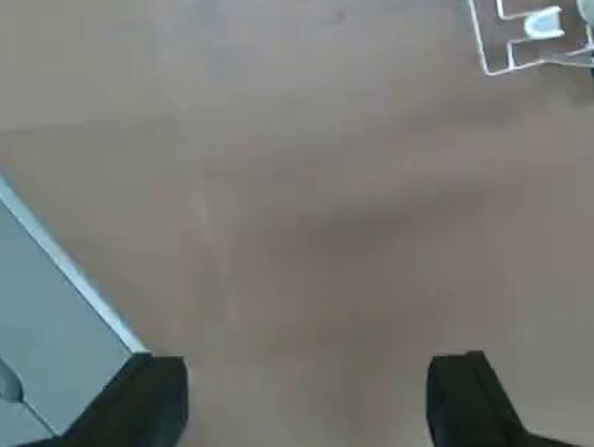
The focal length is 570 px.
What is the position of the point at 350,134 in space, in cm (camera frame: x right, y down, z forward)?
(5.4, -9.0, 56.3)

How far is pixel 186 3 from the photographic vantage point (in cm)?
53.6

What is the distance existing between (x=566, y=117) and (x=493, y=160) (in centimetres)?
8.4

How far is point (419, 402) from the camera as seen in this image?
2.152ft

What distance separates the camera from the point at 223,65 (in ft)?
1.810

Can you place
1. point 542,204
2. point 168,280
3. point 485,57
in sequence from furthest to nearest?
point 168,280, point 542,204, point 485,57

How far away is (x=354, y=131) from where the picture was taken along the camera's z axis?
562mm

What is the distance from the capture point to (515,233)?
1.912 ft

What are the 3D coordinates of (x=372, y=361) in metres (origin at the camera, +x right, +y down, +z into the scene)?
(0.086, 0.154, 0.644)

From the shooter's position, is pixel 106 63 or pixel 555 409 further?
pixel 555 409

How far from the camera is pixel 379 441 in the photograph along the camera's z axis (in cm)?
67.8

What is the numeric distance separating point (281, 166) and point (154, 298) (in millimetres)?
205

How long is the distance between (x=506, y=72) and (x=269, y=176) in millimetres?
258

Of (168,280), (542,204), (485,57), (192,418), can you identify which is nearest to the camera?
(485,57)

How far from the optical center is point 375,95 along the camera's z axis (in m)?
0.550

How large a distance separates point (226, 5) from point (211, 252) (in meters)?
0.253

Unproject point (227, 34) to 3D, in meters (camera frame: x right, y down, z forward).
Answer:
(-0.067, -0.182, 0.542)

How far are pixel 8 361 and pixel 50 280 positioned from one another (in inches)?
4.31

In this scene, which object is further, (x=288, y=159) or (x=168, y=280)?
(x=168, y=280)

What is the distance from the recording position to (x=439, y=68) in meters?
0.536

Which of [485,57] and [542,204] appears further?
[542,204]

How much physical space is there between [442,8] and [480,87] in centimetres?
8.5

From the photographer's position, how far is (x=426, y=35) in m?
0.527
